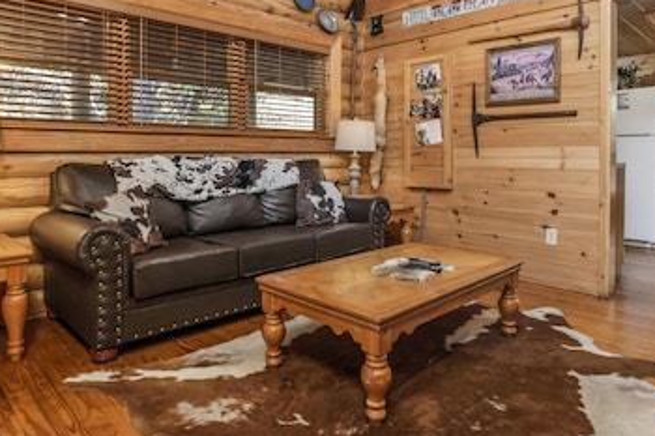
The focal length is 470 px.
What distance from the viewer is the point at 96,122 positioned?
305cm

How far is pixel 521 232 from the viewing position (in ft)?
12.1

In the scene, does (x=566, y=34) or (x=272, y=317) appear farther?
(x=566, y=34)

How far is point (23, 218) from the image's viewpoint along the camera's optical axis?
2.84 metres

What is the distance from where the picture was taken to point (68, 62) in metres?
2.91

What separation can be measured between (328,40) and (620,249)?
3.07 metres

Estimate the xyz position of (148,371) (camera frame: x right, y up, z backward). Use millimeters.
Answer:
(-817, -677, -2246)

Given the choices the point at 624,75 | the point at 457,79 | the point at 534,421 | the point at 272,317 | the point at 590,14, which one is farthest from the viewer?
the point at 624,75

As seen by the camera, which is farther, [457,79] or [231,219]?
[457,79]

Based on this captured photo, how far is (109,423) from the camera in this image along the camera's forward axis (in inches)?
72.1

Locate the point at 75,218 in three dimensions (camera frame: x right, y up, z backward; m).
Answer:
(-1.35, 0.02, -2.52)

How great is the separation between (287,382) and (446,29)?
3.23m

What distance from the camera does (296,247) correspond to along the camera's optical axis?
10.1ft

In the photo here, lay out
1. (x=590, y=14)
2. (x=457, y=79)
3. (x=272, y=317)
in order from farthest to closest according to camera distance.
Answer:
(x=457, y=79) → (x=590, y=14) → (x=272, y=317)

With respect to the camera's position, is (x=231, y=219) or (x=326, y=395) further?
(x=231, y=219)

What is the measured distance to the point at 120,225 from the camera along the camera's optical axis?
8.27ft

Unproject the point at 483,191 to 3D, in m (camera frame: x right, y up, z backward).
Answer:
(1.29, 0.25, -3.89)

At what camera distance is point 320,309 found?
1.92m

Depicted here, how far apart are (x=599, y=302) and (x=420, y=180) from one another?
5.60 feet

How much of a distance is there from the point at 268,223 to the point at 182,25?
1.63 metres

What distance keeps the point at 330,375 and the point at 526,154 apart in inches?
94.4

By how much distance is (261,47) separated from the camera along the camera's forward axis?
390cm

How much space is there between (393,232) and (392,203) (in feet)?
0.90
